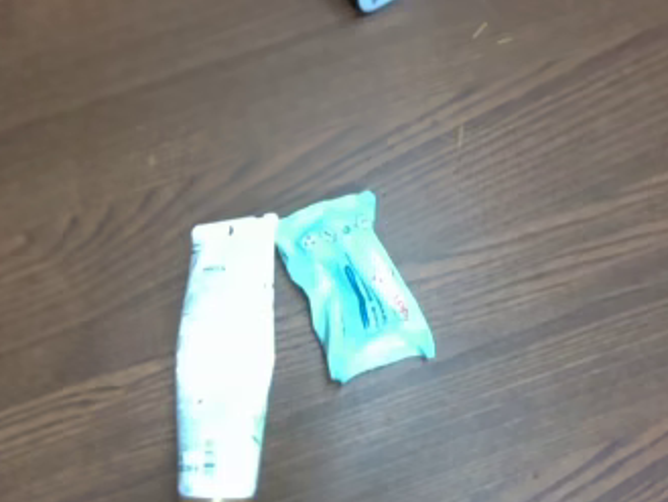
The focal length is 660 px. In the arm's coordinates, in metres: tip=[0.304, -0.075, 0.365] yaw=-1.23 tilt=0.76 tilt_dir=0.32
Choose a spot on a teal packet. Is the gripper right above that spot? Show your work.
Teal packet: at (370, 324)
Spot straight below the gripper: (314, 447)
Offset right in the image ≈ 0.037 m
Offset up in the image ≈ 0.081 m
Image right, in the arm's axes = (cos(yaw), sin(yaw)) = (cos(-1.23), sin(-1.23)) = (0.334, -0.942)
Image up, in the arm's axes = (-sin(yaw), cos(yaw)) = (0.942, 0.334)
Move = offset right · image right + offset up · image up = 0.037 · (0.334, -0.942) + 0.081 · (0.942, 0.334) = (0.089, -0.008) m
Target = tip + move = (0.304, -0.075) + (0.089, -0.008) = (0.393, -0.083) m
Length of the move = √(0.089² + (-0.008)²) = 0.089 m
Lined up (within 0.02 m)? 0.089 ≥ 0.02, so no
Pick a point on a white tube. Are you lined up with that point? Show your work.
White tube: at (226, 330)
Spot straight below the gripper: (314, 447)
Offset right in the image ≈ -0.060 m
Offset up in the image ≈ 0.075 m
Image right, in the arm's axes = (cos(yaw), sin(yaw)) = (cos(-1.23), sin(-1.23)) = (0.334, -0.942)
Image up, in the arm's axes = (-sin(yaw), cos(yaw)) = (0.942, 0.334)
Move = offset right · image right + offset up · image up = -0.060 · (0.334, -0.942) + 0.075 · (0.942, 0.334) = (0.051, 0.082) m
Target = tip + move = (0.304, -0.075) + (0.051, 0.082) = (0.355, 0.007) m
Length of the move = √(0.051² + 0.082²) = 0.097 m
Lined up (within 0.02 m)? 0.097 ≥ 0.02, so no
